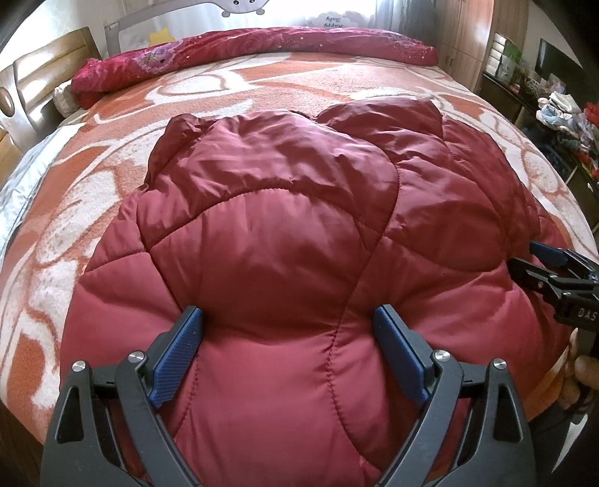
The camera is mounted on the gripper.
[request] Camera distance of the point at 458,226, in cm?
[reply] Around 10.2 cm
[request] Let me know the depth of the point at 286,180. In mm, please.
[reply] Around 123 mm
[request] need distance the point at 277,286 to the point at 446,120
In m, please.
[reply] Around 0.239 m
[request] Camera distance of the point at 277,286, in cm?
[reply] Around 10.4 cm
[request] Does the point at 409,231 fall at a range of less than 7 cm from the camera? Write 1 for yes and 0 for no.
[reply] 0
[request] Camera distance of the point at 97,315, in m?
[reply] Around 0.096 m
